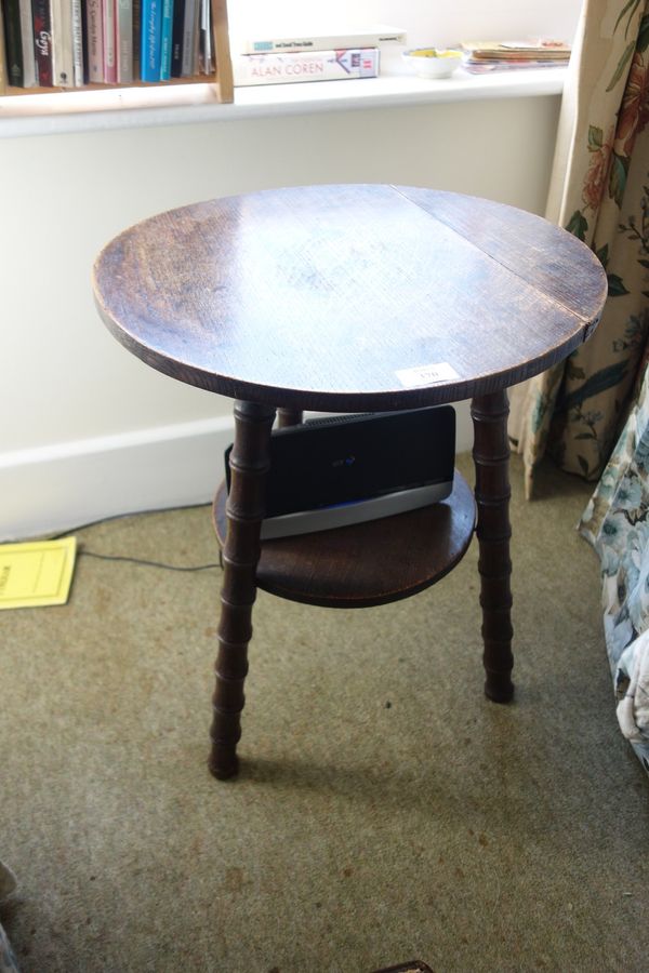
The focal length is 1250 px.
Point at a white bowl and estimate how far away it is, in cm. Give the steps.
Pixel: (433, 62)
Edge pixels: (404, 60), (461, 62)
Size in the image = sqrt((461 - 404)**2 + (62 - 60)**2) = 57 px
Real size ~ 8.3 cm
Distance = focal length * real size / size in the image = 1250 * 8.3 / 57 = 182.0 cm
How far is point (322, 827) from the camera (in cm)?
149.4
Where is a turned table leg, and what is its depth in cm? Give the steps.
Pixel: (238, 580)
Edge pixels: (222, 777), (254, 404)
Size in the image = sqrt((254 - 222)**2 + (777 - 404)**2) = 374 px
Real size ~ 41.9 cm
Distance = focal length * real size / size in the image = 1250 * 41.9 / 374 = 140.0 cm
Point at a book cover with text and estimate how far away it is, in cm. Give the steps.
Pixel: (305, 66)
Edge pixels: (234, 70), (378, 62)
Size in the image = sqrt((378 - 234)**2 + (70 - 62)**2) = 144 px
Real size ~ 20.7 cm
Distance = focal length * real size / size in the image = 1250 * 20.7 / 144 = 179.7 cm
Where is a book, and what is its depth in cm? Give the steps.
Pixel: (325, 41)
Edge pixels: (238, 45), (405, 35)
Size in the image = sqrt((405 - 238)**2 + (45 - 35)**2) = 167 px
Real size ~ 24.1 cm
Distance = focal length * real size / size in the image = 1250 * 24.1 / 167 = 180.4 cm
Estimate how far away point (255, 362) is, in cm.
125.5
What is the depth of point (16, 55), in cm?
158.2
